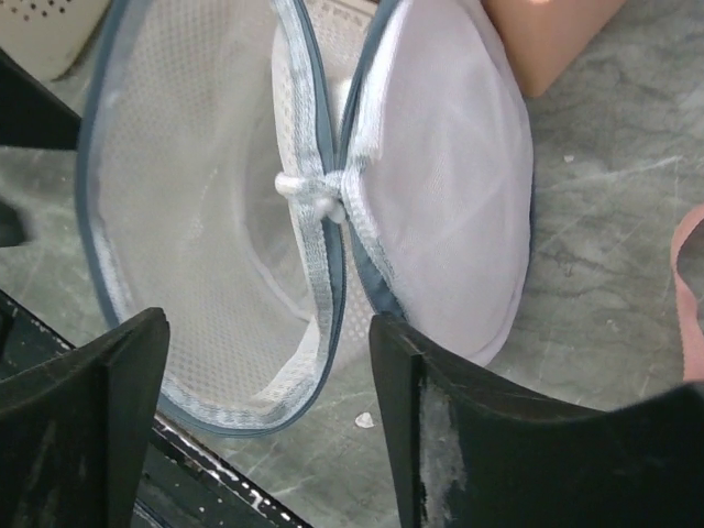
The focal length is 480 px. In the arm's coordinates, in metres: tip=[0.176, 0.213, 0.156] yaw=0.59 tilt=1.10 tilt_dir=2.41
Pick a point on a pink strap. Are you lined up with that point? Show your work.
Pink strap: at (686, 290)
Spot straight below the gripper: (387, 332)
Error right in the image ≈ 0.137 m
Error up in the image ≈ 0.016 m
Image right, in the arm's axes = (cos(yaw), sin(yaw)) = (cos(0.59), sin(0.59)) = (0.831, 0.556)
Image up, in the arm's axes = (-sin(yaw), cos(yaw)) = (-0.556, 0.831)
Move = error right × image right + error up × image up = 0.137 × (0.831, 0.556) + 0.016 × (-0.556, 0.831) = (0.105, 0.089) m
Target = tip + move = (0.176, 0.213) + (0.105, 0.089) = (0.281, 0.302) m
Length of the move = √(0.105² + 0.089²) = 0.138 m
Lined up (within 0.02 m)? 0.138 ≥ 0.02, so no
